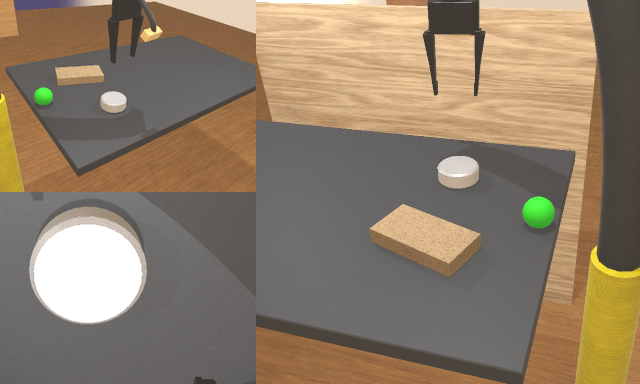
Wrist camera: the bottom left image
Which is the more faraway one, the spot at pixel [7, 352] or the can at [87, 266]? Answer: The spot at pixel [7, 352]
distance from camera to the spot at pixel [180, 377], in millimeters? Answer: 350 millimeters
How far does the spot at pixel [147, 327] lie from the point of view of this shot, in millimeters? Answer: 321 millimeters
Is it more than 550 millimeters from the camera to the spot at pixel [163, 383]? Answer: No
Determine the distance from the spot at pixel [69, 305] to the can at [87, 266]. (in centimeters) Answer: 3.4 centimeters
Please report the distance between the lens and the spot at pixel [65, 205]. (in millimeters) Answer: 266 millimeters
